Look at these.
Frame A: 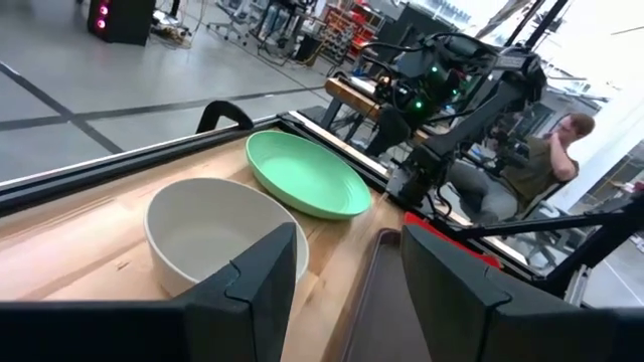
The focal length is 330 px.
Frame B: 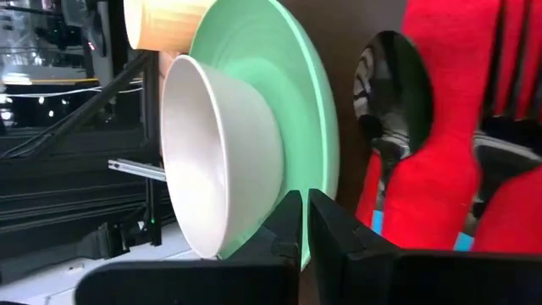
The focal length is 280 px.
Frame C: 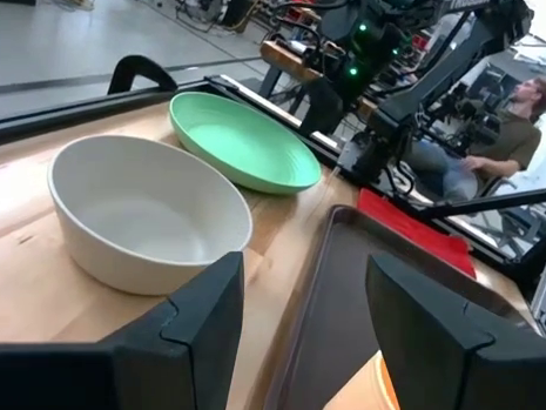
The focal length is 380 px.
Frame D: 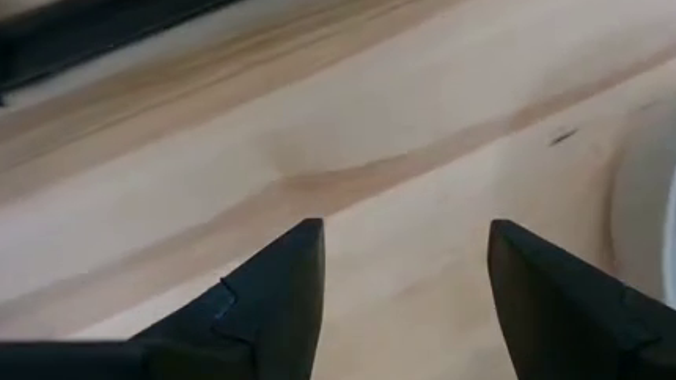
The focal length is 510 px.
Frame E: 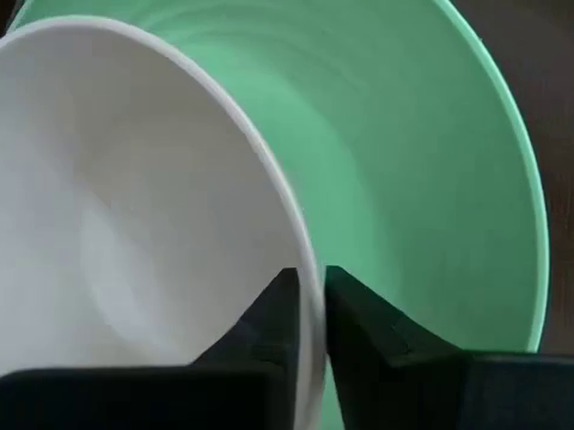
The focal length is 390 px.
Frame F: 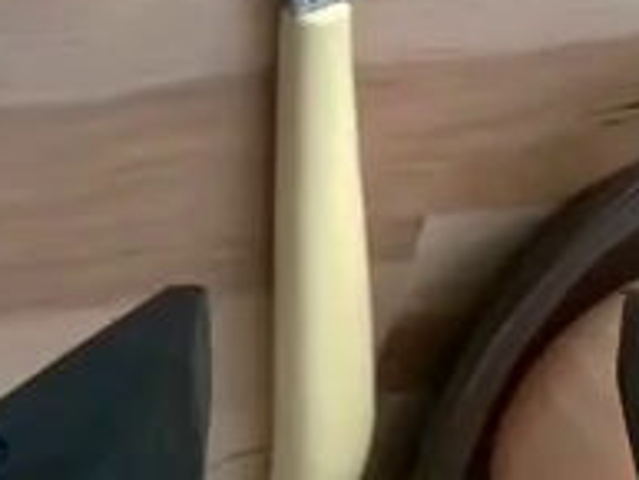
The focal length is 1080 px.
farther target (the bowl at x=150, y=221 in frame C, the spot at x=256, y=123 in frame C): the spot at x=256, y=123 in frame C
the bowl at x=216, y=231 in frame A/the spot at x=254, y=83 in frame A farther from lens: the spot at x=254, y=83 in frame A
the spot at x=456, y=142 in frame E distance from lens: 122 mm
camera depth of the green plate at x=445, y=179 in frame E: 129 mm
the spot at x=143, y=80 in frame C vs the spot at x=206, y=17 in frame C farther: the spot at x=206, y=17 in frame C
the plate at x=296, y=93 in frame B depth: 214 mm
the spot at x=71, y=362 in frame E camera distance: 152 mm
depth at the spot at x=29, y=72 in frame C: 2435 mm
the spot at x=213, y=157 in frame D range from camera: 211 mm
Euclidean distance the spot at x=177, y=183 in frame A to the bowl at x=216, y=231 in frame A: 83 mm
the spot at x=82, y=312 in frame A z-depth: 35 mm
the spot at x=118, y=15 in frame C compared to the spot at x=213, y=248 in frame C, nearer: the spot at x=213, y=248 in frame C
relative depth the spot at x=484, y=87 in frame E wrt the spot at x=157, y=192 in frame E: -33 mm
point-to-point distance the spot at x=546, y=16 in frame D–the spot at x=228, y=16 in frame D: 138 mm
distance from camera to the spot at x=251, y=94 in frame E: 168 mm
